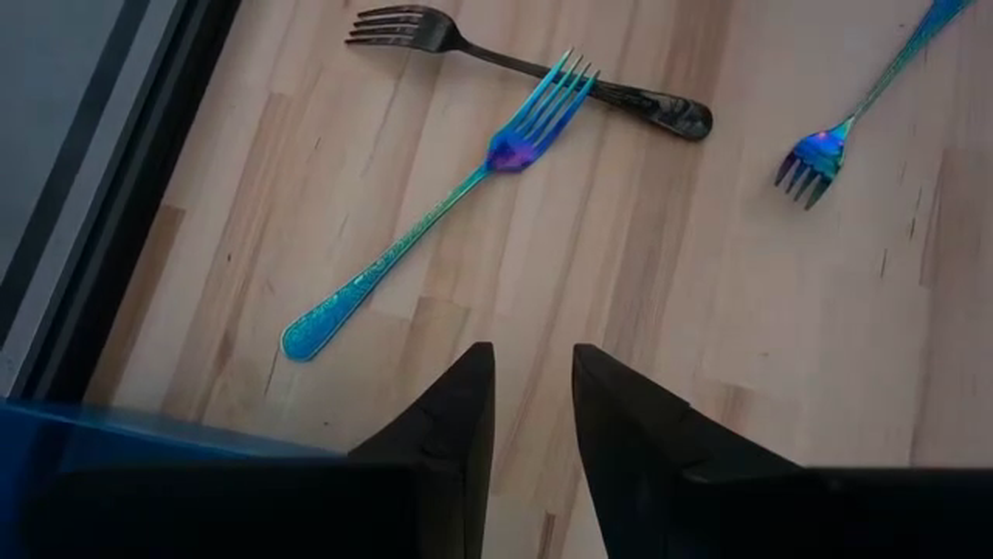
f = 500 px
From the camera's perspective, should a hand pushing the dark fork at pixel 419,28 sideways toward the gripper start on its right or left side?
left
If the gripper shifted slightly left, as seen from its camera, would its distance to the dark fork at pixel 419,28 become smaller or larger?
smaller
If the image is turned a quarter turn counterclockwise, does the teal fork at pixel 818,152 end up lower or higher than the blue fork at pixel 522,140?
higher
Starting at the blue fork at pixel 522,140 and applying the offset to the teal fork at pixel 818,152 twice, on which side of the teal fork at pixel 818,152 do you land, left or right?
right
